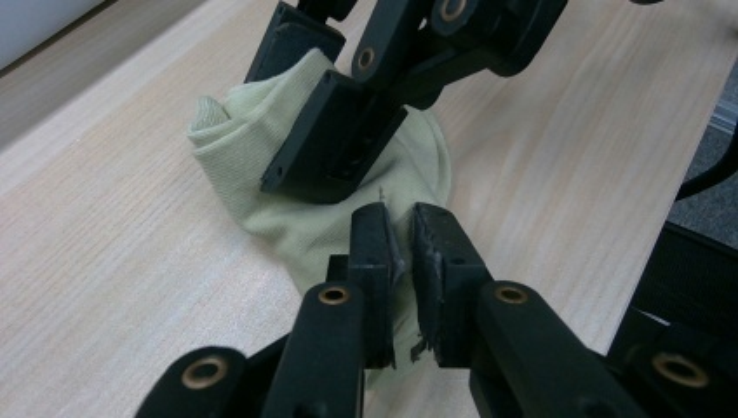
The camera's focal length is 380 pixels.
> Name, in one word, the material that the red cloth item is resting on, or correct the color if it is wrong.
Green
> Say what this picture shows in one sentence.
Two black robotic grippers are at a pale green piece of fabric on a light wood-grain surface.
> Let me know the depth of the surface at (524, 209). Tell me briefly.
About 134 mm.
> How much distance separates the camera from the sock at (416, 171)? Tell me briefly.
Approximately 117 mm.
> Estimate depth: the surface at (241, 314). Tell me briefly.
Roughly 117 mm from the viewpoint.
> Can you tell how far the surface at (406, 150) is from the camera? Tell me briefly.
Looks like 119 mm.
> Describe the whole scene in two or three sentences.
A crumpled, pale green cloth item lies on a light wood-grain tabletop. One black gripper reaches in from the top and holds the fabric, while the jaws of another black gripper extend up from the bottom of the view. Beyond the table's edge on the right, a dark cable and some grey flooring are visible.
